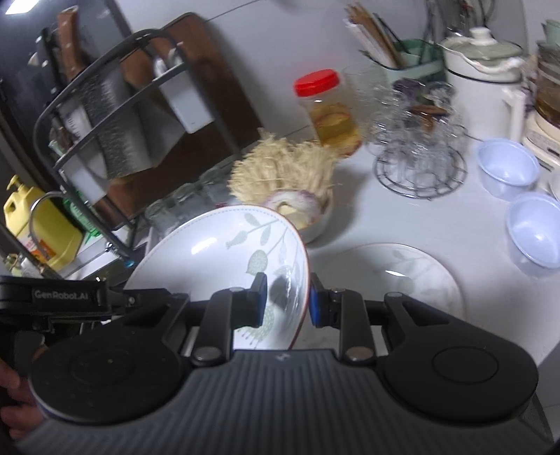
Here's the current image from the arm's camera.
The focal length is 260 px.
Estimate depth: the spot at (79, 94). I need it in centimetres. Roughly is fine. Leave out the unit.
27
how far away is the spot at (123, 268) from the spot at (471, 154)
I need it in centimetres. Roughly is fine. Leave out the unit.
80
Measure the straight-line distance from the spot at (214, 240) to the spot at (215, 369). I need it in centimetres. Roughly is fine. Leave out the unit.
16
What's the depth of the spot at (471, 154) in this frame (centimetres)? Roughly is fine. Leave out the unit.
38
